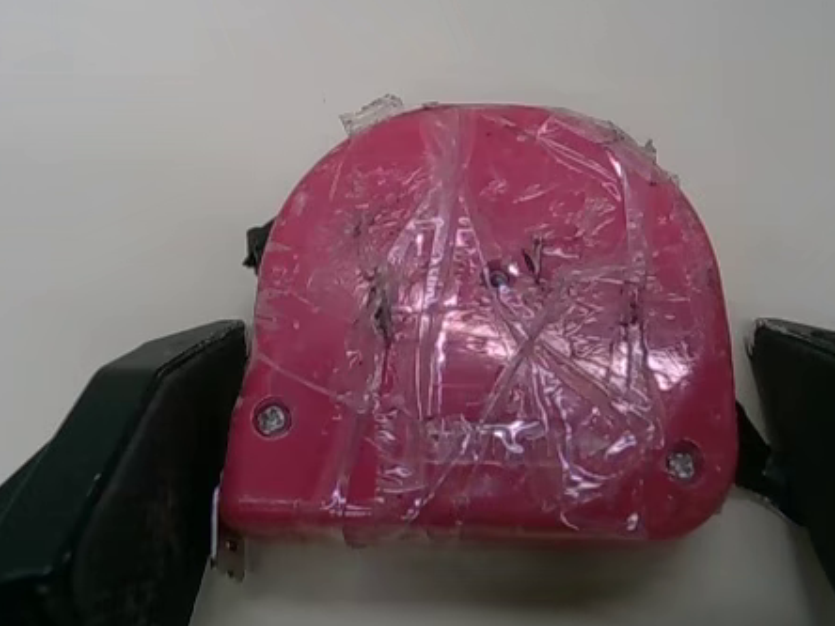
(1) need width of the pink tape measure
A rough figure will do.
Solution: 54 mm
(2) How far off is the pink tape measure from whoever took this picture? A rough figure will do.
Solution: 81 mm
